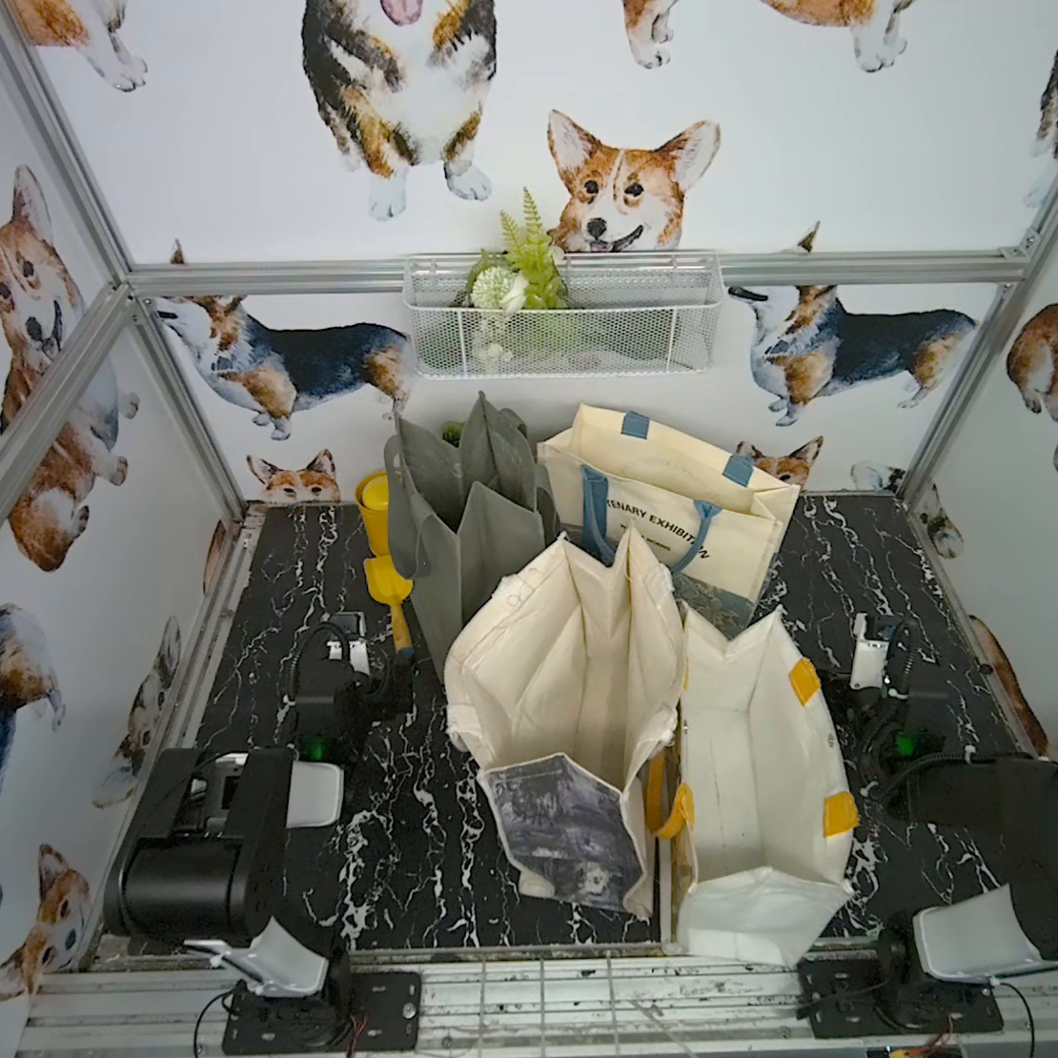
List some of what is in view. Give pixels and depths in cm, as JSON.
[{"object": "cream canvas bag with print", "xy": [566, 674], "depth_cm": 93.1}, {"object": "white bag with yellow handles", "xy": [757, 798], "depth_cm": 89.3}, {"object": "yellow plastic toy shovel", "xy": [391, 583], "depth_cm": 112.3}, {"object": "grey-green canvas bag", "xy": [470, 501], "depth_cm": 85.2}, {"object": "cream bag with blue handles", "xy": [715, 517], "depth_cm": 90.4}]
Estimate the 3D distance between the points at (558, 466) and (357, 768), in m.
0.47
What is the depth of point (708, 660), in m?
0.82
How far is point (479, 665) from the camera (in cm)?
80.7
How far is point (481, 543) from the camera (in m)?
0.93
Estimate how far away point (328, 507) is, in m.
1.25
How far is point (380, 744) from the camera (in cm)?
95.7
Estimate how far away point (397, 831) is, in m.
0.88
